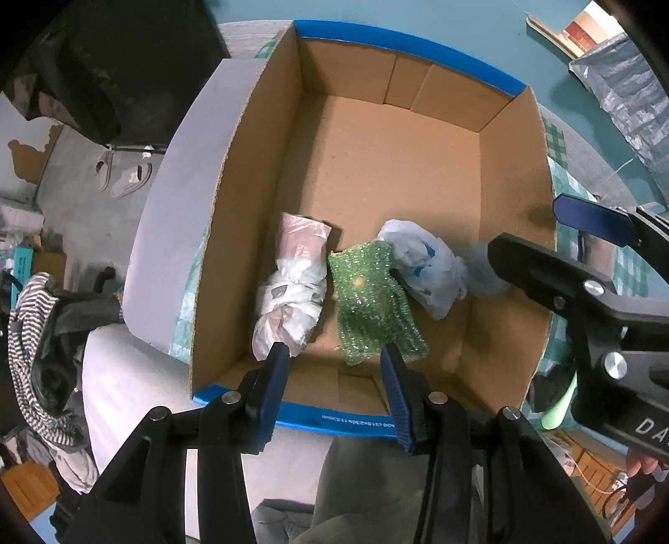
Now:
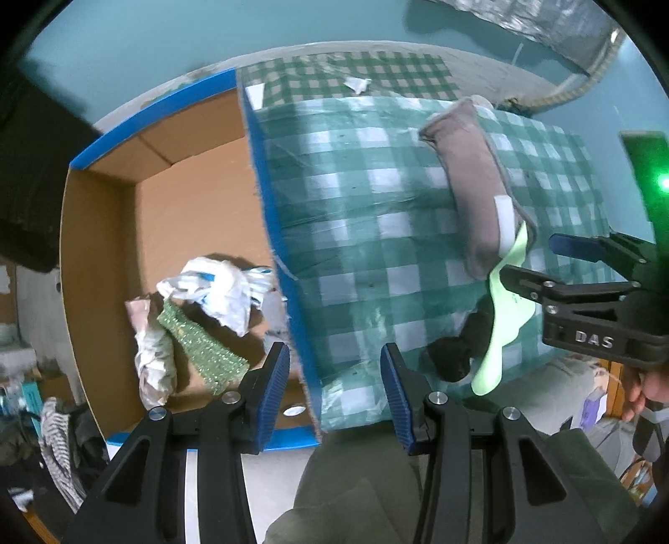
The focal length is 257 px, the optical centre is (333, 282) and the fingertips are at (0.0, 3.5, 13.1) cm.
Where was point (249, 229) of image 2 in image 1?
[453, 219]
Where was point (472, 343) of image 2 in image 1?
[558, 386]
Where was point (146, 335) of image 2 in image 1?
[310, 268]
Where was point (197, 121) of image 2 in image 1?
[453, 90]
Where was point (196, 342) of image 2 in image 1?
[381, 304]
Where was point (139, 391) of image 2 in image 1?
[255, 331]
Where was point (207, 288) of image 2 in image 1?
[427, 260]
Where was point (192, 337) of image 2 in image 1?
[380, 298]
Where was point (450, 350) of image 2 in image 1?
[546, 387]
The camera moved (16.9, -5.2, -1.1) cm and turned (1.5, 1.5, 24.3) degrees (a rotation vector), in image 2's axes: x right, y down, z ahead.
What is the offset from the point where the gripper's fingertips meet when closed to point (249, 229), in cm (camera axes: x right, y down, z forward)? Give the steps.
Match in image 1: (453, 219)
Lens distortion: too large to triangulate
Depth ≈ 25.6 cm
Right of the camera ≈ -8.8 cm
Down from the camera ≈ -5.6 cm
From the fingertips = (right, down, depth) - fingertips = (-8.8, -5.6, 25.6) - (0.0, 3.5, 13.1) = (-8.8, -9.1, 12.5) cm
Between the fingers? no
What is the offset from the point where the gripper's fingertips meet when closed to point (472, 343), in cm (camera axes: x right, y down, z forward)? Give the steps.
Match in image 1: (558, 386)
Lens distortion: too large to triangulate
Depth ≈ 22.4 cm
Right of the camera ≈ 13.9 cm
Down from the camera ≈ 6.1 cm
From the fingertips = (right, down, depth) - fingertips = (13.9, 6.1, 22.4) - (0.0, 3.5, 13.1) = (13.9, 2.6, 9.3) cm
Between the fingers? no
